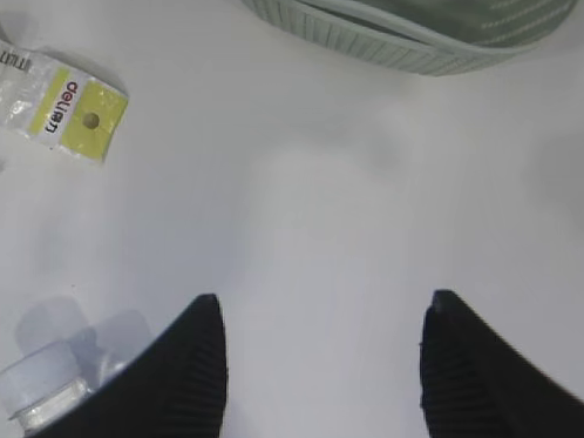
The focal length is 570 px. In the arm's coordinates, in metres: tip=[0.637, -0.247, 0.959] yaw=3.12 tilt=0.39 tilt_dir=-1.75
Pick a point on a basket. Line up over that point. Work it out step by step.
Basket: pixel (419, 40)
Where the gripper would land: (293, 224)
Error right in the picture: about 0.041 m
Error up in the picture: about 0.074 m
Picture right, in the arm's axes = (cos(yaw), sin(yaw)) = (cos(3.12), sin(3.12)) = (-1.000, 0.022)
Picture up, in the arm's axes = (-sin(yaw), cos(yaw)) = (-0.022, -1.000)
Move = error right * picture right + error up * picture up = 0.041 * (-1.000, 0.022) + 0.074 * (-0.022, -1.000) = (-0.043, -0.073) m
New position = tip + move = (0.637, -0.247) + (-0.043, -0.073) = (0.594, -0.320) m
Distance to move = sqrt((-0.043)^2 + (-0.073)^2) = 0.085 m
Lined up before the move (within 0.02 m)? 0.085 >= 0.02, so no
